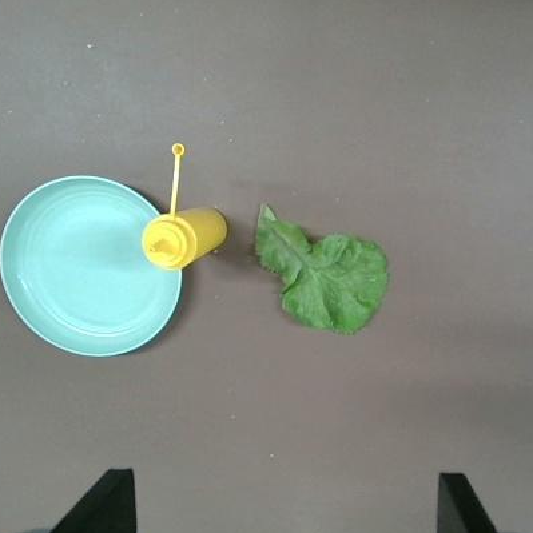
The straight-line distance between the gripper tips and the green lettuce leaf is 0.421 m.
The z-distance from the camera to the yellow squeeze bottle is 0.424 m.
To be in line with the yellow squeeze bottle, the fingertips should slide 0.109 m left.
